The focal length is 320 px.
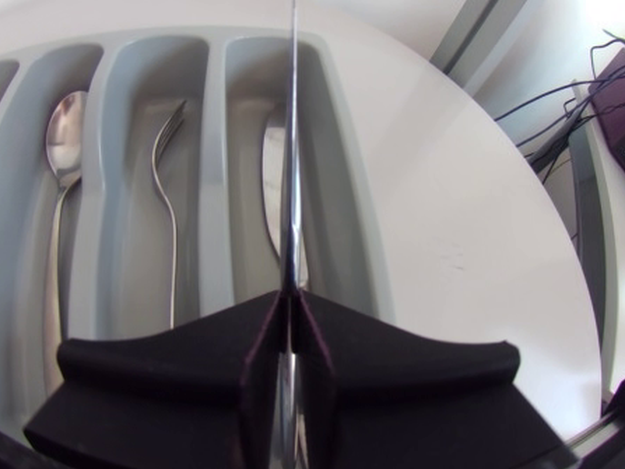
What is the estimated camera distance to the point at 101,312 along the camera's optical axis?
0.397ft

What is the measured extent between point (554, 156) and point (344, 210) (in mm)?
891

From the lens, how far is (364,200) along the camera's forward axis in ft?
0.444

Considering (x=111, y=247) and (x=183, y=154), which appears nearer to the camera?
(x=111, y=247)

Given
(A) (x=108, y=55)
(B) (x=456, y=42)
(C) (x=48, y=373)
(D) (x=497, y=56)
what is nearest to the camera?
(C) (x=48, y=373)

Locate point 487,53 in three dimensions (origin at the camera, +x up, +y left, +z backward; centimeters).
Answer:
(19.1, -19.5, -26.7)

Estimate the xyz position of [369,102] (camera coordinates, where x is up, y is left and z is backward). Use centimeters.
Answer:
(10.9, -4.9, -24.7)

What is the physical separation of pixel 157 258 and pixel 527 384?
26.5 cm

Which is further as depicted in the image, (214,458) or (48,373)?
(48,373)

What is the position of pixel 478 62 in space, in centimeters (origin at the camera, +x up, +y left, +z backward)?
(18.7, -19.0, -28.2)

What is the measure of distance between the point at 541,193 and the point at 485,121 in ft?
0.323

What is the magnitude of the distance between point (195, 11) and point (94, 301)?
11.56 inches

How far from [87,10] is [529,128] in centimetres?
99.7

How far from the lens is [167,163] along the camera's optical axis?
0.168 meters

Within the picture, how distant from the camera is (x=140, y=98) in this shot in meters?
0.170

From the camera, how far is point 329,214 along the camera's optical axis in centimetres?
16.0

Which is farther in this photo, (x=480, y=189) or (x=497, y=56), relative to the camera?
(x=497, y=56)

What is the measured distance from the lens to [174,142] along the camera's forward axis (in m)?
0.172

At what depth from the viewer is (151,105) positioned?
17.5 cm

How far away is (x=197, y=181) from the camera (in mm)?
150

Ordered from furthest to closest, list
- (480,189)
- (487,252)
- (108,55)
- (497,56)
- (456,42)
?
(456,42) → (497,56) → (480,189) → (487,252) → (108,55)

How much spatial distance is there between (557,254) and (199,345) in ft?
1.052

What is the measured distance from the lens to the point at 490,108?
0.774 meters
